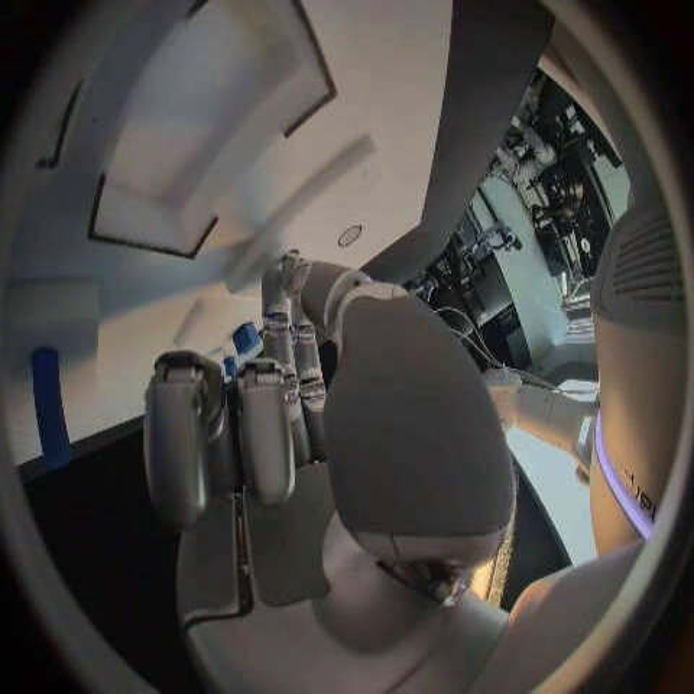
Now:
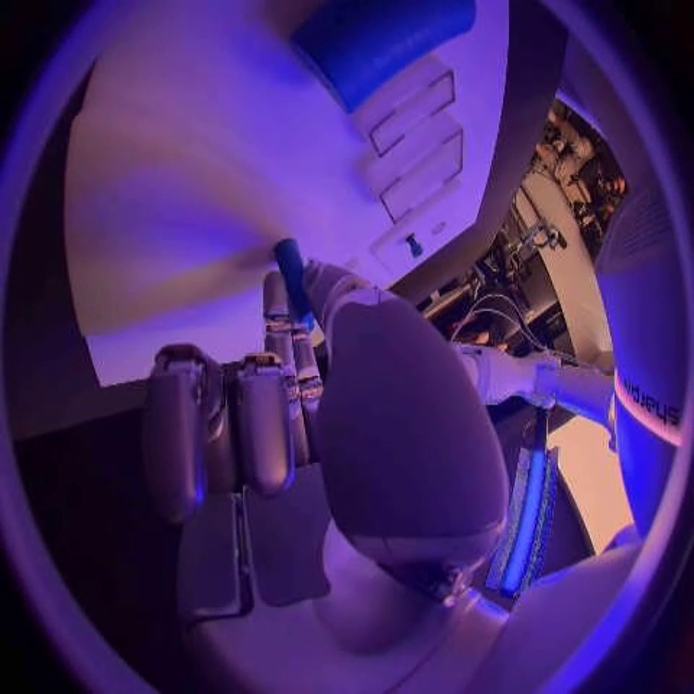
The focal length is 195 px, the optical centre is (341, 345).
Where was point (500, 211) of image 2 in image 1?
[455, 212]
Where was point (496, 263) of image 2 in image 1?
[449, 267]
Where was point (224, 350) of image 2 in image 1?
[97, 419]
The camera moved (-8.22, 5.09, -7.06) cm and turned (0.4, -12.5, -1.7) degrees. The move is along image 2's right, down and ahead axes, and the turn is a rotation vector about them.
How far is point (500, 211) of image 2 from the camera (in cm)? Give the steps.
In image 1: (455, 212)
Lens distortion: too large to triangulate
Estimated depth ≈ 27.8 cm
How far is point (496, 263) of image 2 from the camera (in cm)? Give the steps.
In image 1: (449, 267)
Lens distortion: too large to triangulate
Estimated depth ≈ 55.5 cm
